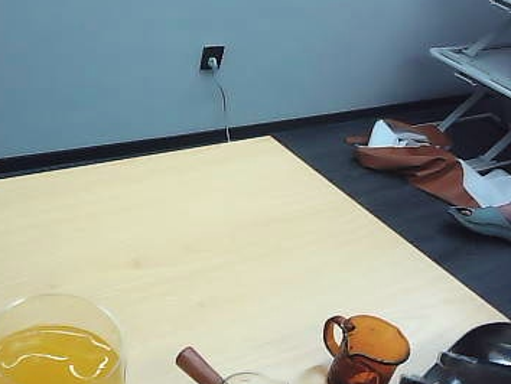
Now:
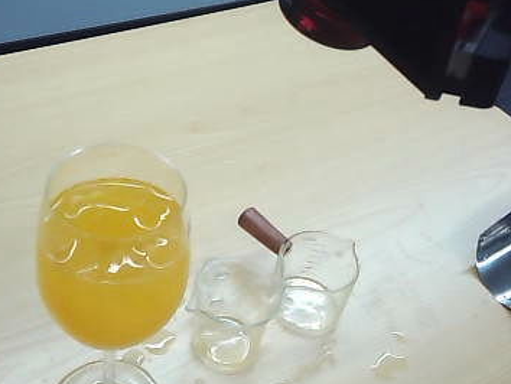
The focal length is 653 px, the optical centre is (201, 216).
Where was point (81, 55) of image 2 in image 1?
[29, 190]
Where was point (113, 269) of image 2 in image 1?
out of view
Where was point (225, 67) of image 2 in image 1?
[168, 205]
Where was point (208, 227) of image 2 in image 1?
[146, 365]
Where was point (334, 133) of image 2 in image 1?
[270, 272]
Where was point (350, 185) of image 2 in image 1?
[285, 324]
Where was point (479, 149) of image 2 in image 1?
[405, 292]
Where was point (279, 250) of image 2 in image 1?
out of view
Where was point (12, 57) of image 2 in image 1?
out of view
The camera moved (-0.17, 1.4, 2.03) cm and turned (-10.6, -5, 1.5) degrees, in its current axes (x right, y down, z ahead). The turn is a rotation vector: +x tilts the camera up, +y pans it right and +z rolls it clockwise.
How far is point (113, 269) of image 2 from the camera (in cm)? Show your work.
Same point in image 1: out of view, so can't triangulate
Depth by eye ≈ 29.0 cm
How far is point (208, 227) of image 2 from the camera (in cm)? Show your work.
Same point in image 1: (146, 365)
Lens distortion: small
Corrected for the turn = (146, 365) rotated by (10.6, 5, -1.5) degrees = (206, 242)
Parallax in y = 242 - 227 = 15 px
Pixels from centre = 242 - 216 = 26 px
Depth = (focal length · move down - pixels from centre · move ahead) / parallax = (653 · 1.4 - 26 · 2.03) / 15 = (914.2 - 52.78) / 15 = 861.42 / 15 = 57.4 cm
